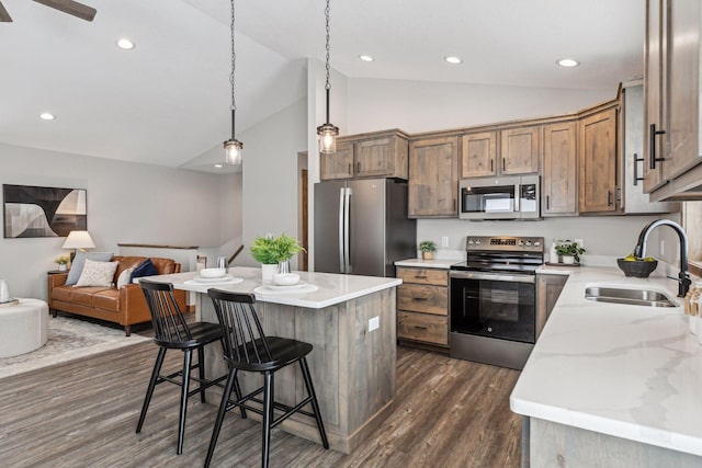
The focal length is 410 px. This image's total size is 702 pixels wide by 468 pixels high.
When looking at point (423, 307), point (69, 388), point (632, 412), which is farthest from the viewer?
point (423, 307)

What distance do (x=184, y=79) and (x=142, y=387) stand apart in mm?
3558

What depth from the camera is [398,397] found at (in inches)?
120

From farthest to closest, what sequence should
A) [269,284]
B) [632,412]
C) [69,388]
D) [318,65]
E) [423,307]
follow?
[318,65]
[423,307]
[69,388]
[269,284]
[632,412]

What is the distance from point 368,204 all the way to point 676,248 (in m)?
2.56

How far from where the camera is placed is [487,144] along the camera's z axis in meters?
4.00

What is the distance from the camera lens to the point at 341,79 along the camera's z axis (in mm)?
5156

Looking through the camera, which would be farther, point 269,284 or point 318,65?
point 318,65

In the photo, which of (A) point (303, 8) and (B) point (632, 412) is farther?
(A) point (303, 8)

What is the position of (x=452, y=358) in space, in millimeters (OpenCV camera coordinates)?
(976, 1203, 3918)

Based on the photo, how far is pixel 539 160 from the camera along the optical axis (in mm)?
3748

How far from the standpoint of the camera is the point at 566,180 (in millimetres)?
3625

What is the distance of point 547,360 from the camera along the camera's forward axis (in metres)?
1.10

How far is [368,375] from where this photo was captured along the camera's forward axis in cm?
252

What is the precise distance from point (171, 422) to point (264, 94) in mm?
4440

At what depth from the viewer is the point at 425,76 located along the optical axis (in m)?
4.48

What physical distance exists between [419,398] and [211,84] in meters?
4.46

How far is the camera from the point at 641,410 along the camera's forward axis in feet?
2.62

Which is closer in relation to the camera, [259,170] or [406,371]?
[406,371]

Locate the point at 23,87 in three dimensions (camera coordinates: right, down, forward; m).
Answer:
(-3.60, -1.61, 4.47)

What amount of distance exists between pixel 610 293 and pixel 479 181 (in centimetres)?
175

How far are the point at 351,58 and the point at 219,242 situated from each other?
5.41m

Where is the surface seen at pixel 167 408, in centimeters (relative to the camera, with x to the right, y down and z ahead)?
(-130, 123, 288)
